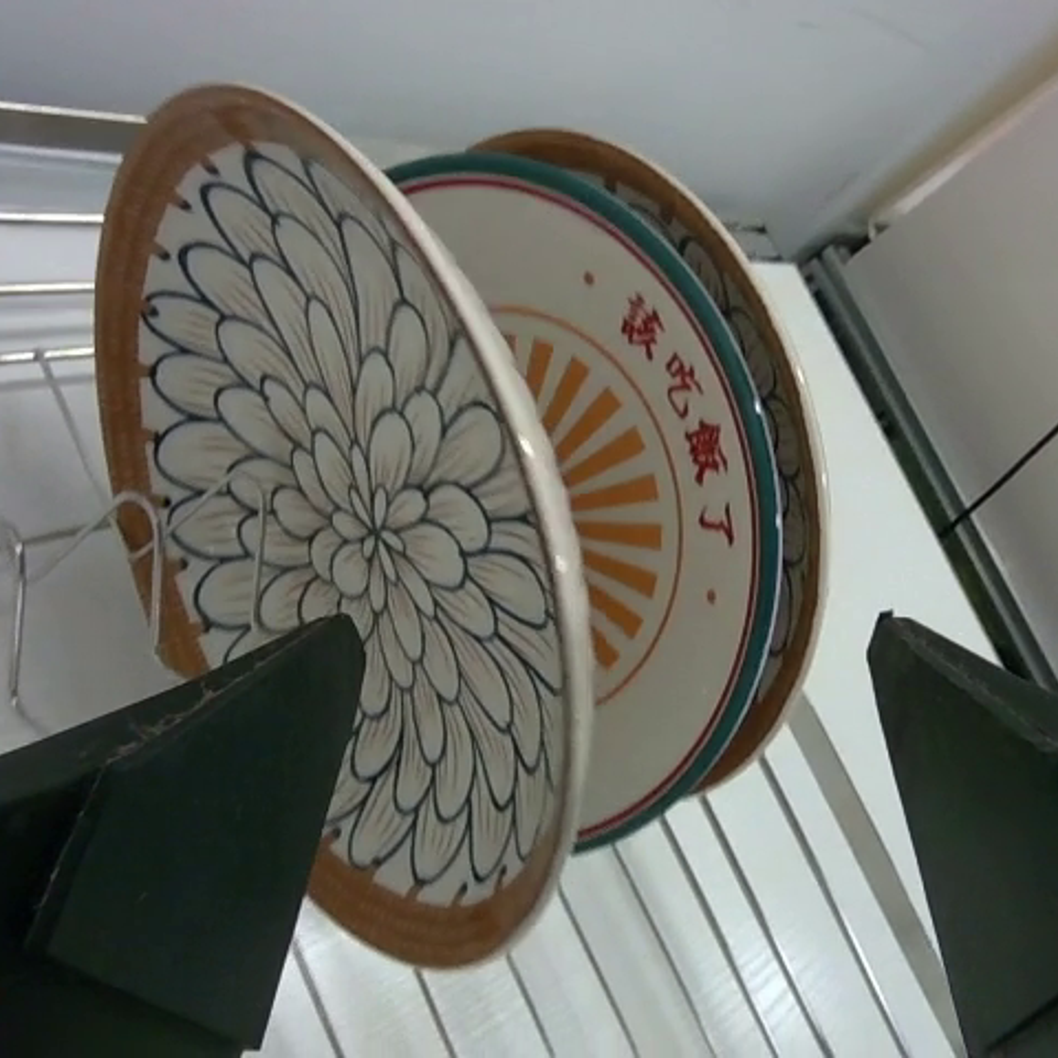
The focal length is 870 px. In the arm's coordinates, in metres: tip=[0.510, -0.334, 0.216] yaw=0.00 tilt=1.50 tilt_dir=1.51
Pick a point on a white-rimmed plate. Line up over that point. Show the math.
White-rimmed plate: pixel (642, 530)
Going straight down, the gripper lands at: (411, 768)
Error right in the image: about 0.039 m
Error up in the image: about 0.062 m
Image right, in the arm's axes = (cos(yaw), sin(yaw)) = (cos(0.00), sin(0.00)) = (1.000, 0.000)
Image up, in the arm's axes = (-sin(yaw), cos(yaw)) = (0.000, 1.000)
Move = error right * image right + error up * image up = 0.039 * (1.000, 0.000) + 0.062 * (0.000, 1.000) = (0.039, 0.062) m
Goal = tip + move = (0.510, -0.334) + (0.039, 0.062) = (0.549, -0.272) m
Length of the move = sqrt(0.039^2 + 0.062^2) = 0.073 m
Already lined up (within 0.02 m)? 0.073 >= 0.02, so no
